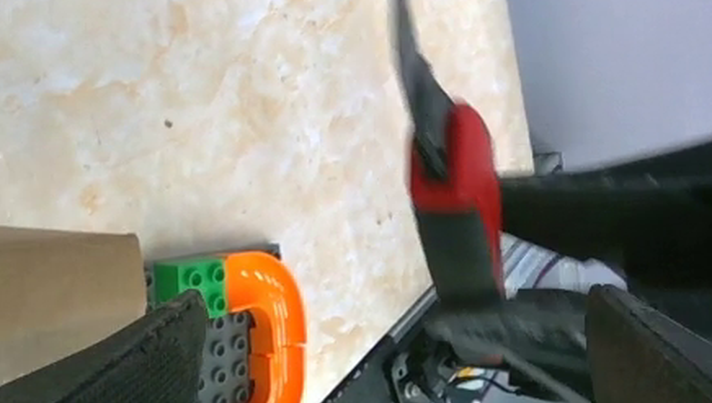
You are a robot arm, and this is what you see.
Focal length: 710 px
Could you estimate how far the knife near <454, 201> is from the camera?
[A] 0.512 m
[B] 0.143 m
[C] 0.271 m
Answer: B
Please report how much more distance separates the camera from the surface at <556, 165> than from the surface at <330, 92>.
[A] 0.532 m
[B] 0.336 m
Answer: B
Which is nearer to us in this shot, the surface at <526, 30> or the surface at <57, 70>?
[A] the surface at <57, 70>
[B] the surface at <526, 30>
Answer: A
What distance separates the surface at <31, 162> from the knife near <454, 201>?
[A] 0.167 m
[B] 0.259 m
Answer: B
